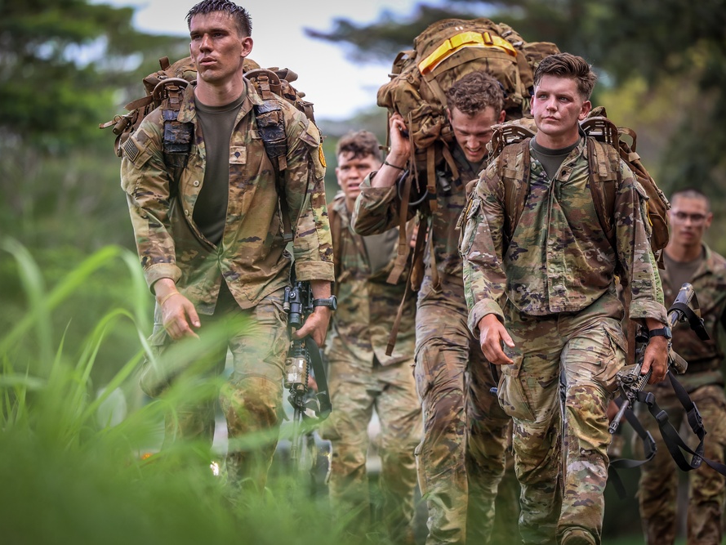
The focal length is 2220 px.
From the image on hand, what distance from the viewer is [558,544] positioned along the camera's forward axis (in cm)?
1070

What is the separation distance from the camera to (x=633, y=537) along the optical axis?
154 ft

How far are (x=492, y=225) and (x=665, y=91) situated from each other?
169 feet

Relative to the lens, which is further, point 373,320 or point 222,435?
point 222,435

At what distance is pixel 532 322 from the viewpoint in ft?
40.2

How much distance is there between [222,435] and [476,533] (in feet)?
66.0

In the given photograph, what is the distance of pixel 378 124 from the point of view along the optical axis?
66.4 meters

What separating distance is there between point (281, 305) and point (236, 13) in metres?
1.64

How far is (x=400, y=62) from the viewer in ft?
51.2

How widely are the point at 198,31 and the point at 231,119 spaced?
0.54m

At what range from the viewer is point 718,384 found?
18.8m

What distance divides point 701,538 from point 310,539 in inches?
426

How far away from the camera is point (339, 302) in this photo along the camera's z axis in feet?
59.1

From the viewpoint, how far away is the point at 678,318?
13.1m

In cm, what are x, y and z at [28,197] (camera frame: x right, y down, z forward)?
(-950, -213, 6306)

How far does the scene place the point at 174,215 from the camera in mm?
12538

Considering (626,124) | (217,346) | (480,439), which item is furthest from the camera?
(626,124)

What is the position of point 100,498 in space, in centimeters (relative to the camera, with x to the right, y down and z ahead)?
(-74, 64, 628)

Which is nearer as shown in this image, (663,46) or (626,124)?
(663,46)

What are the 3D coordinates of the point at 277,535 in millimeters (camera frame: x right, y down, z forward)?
(-269, 824, 6969)

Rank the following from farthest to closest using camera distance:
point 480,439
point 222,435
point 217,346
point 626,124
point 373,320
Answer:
1. point 626,124
2. point 222,435
3. point 373,320
4. point 480,439
5. point 217,346

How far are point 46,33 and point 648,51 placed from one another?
62.3ft

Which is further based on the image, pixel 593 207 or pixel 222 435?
pixel 222 435
